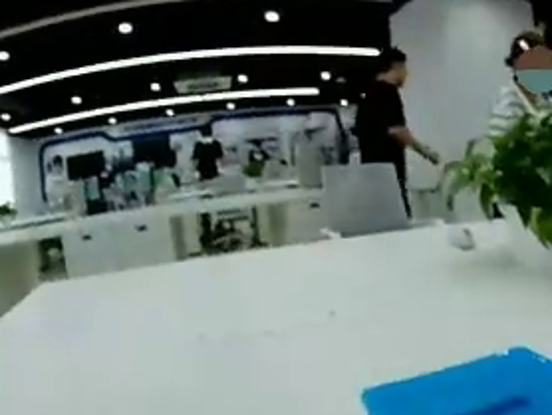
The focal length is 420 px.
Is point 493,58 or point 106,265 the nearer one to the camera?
point 106,265

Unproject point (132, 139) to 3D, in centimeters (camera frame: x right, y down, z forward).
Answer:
(-189.5, -88.7, 520.7)

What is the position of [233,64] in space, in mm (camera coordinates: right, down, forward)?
(-598, -1795, 5102)

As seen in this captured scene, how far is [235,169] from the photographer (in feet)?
17.009

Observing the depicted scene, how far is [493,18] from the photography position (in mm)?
2820

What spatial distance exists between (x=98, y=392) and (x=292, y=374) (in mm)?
243

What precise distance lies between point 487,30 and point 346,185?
1.906 metres

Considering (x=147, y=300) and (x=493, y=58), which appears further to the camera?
(x=493, y=58)

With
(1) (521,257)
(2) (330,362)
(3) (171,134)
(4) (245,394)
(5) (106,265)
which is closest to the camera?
(4) (245,394)

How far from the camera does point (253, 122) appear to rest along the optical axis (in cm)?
519.1

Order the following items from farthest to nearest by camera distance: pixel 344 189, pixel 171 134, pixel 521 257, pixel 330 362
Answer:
pixel 171 134 → pixel 344 189 → pixel 521 257 → pixel 330 362

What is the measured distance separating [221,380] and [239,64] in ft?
16.629

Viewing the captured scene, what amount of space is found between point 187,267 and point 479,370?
84.2 centimetres

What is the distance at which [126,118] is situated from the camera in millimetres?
5204

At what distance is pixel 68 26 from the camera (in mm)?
3591

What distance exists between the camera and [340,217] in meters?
2.186

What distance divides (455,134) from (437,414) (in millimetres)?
2917

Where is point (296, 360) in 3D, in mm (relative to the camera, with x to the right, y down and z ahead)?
(21, 184, 486)

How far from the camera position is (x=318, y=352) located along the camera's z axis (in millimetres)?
500

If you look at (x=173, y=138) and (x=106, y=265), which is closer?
(x=106, y=265)

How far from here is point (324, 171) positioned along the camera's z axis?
7.325ft

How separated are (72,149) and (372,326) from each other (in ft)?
18.706

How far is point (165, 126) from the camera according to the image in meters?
5.159
